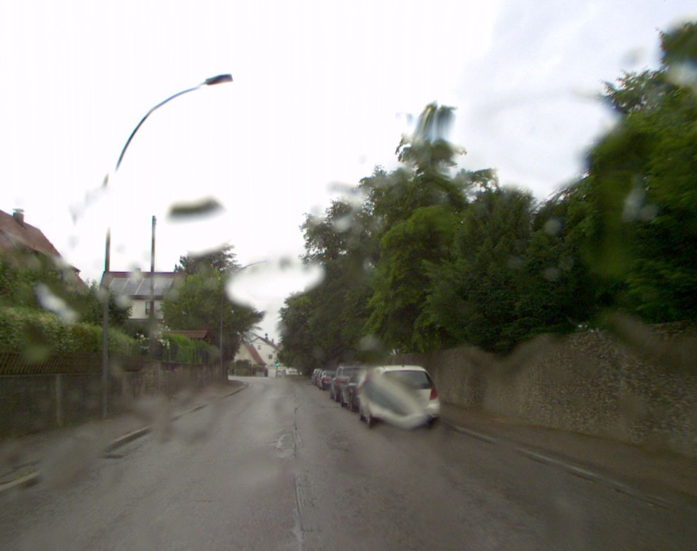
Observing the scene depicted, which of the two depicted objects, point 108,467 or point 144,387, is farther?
point 144,387

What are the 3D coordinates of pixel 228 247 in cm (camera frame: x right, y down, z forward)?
(-1634, -344, 7842)

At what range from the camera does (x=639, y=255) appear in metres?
9.24

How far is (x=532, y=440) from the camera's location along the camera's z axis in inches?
461

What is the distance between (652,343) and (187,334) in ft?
113

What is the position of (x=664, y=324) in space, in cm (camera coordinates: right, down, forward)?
(535, 91, 1095)

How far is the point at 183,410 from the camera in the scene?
790 inches

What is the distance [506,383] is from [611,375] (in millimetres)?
5755

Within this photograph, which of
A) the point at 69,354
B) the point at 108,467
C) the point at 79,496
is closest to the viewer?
the point at 79,496

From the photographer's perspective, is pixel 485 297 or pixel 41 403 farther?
pixel 485 297

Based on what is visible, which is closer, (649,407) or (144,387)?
(649,407)

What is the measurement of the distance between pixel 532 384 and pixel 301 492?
1068cm

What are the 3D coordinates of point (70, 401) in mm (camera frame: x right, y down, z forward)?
(-7197, 3159, 14217)

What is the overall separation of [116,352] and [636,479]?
16.5 m

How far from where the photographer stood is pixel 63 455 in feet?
29.8

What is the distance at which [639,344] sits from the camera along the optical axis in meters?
11.6

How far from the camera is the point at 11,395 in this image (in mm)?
11148

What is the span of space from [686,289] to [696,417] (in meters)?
2.75

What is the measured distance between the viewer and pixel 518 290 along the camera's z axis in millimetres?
15934

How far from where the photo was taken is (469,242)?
17.5 meters

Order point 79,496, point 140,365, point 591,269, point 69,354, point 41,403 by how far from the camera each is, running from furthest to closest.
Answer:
point 140,365
point 591,269
point 69,354
point 41,403
point 79,496

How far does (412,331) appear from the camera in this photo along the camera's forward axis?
31.0 meters

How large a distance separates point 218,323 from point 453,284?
36.6m
